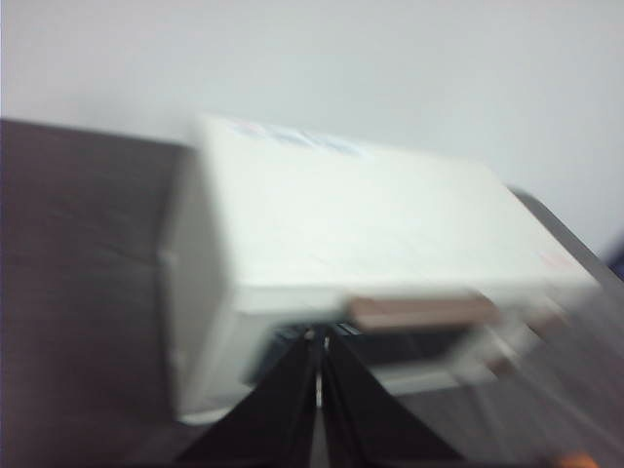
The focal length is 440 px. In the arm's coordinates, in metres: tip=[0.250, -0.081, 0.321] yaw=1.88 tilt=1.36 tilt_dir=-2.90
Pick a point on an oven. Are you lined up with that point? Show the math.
Oven: pixel (342, 245)
Going straight down, the gripper lands: below the image
Offset right in the image ≈ 0.045 m
Offset up in the image ≈ 0.184 m
Image right, in the arm's axes = (cos(yaw), sin(yaw)) = (cos(1.88), sin(1.88)) = (-0.304, 0.953)
Image up, in the arm's axes = (-sin(yaw), cos(yaw)) = (-0.953, -0.304)
Move = offset right × image right + offset up × image up = 0.045 × (-0.304, 0.953) + 0.184 × (-0.953, -0.304) = (-0.189, -0.013) m
Target = tip + move = (0.250, -0.081) + (-0.189, -0.013) = (0.061, -0.094) m
Distance to move = √((-0.189)² + (-0.013)²) = 0.189 m
Lined up (within 0.02 m)? 0.189 ≥ 0.02, so no
